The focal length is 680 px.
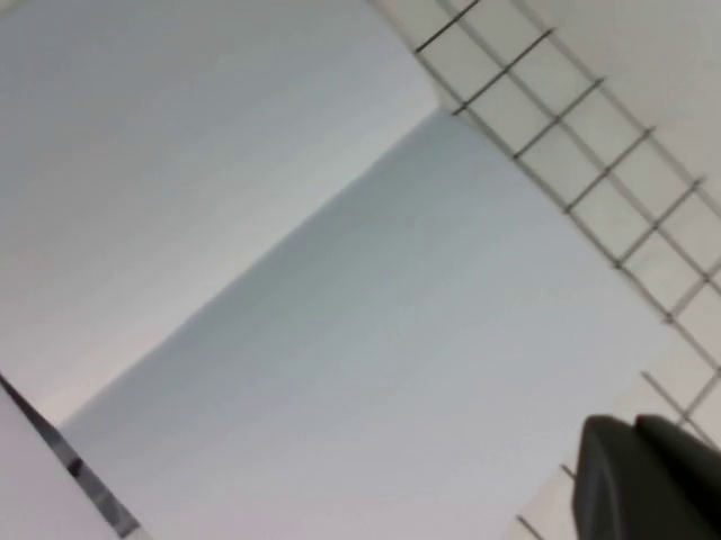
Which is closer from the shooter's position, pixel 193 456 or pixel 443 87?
pixel 193 456

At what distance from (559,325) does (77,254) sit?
0.276 meters

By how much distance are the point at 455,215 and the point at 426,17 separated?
139 millimetres

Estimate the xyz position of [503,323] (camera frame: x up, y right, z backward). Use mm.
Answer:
(-23, 86, -403)

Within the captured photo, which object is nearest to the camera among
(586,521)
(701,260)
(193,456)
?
(586,521)

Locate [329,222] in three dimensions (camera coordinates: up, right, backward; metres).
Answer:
(0.037, -0.017, -0.401)

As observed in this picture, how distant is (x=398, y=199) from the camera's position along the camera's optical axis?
0.412m

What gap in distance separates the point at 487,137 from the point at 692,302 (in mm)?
164

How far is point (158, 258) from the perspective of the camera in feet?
1.225

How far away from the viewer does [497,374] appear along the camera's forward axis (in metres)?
0.394

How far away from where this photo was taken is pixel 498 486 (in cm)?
37.8

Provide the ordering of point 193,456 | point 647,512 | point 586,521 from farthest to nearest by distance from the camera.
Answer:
point 193,456, point 586,521, point 647,512

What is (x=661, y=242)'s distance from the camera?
0.438 metres

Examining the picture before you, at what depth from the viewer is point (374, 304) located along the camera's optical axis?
15.44 inches

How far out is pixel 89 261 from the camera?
0.366 metres

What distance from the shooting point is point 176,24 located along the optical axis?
41.6 cm

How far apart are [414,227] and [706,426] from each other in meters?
0.212

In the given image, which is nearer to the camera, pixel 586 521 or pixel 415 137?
pixel 586 521

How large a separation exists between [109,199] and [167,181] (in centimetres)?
3.2

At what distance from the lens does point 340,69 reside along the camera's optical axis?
425 mm

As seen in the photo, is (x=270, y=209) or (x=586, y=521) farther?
(x=270, y=209)

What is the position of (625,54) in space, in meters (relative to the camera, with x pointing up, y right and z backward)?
(0.148, 0.172, -0.442)

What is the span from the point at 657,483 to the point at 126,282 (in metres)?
0.321
